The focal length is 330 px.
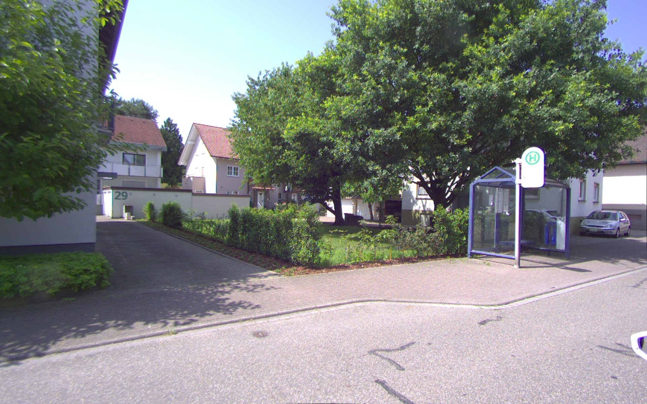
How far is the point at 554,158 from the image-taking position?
1066 cm

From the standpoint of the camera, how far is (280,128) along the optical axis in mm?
16755

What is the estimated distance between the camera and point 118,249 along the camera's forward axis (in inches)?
364

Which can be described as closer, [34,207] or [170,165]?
[34,207]

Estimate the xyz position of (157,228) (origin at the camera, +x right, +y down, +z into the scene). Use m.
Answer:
(-8.10, 1.11, 15.98)

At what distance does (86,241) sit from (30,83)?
4128 mm

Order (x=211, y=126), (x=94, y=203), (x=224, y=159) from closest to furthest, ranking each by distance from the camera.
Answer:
(x=94, y=203)
(x=224, y=159)
(x=211, y=126)

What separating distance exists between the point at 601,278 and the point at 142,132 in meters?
38.6

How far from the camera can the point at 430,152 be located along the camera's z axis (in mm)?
11863

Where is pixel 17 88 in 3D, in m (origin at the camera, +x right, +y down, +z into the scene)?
(-3.68, -1.33, 3.95)

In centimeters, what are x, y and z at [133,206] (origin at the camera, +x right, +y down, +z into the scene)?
(-1544, 14, 2667)

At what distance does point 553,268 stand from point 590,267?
1.36m

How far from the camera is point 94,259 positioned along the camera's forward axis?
17.7ft

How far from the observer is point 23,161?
4.57m

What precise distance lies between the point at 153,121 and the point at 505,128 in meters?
38.4

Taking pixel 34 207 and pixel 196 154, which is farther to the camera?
pixel 196 154

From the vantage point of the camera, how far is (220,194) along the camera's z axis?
3117 centimetres

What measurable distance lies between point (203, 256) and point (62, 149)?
13.7 ft

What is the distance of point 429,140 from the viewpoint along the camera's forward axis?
38.8 feet

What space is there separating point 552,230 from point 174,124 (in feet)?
230

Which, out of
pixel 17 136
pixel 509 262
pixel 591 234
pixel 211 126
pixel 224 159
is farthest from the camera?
pixel 211 126

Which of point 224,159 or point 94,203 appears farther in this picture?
point 224,159

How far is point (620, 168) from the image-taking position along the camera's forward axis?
91.0 feet
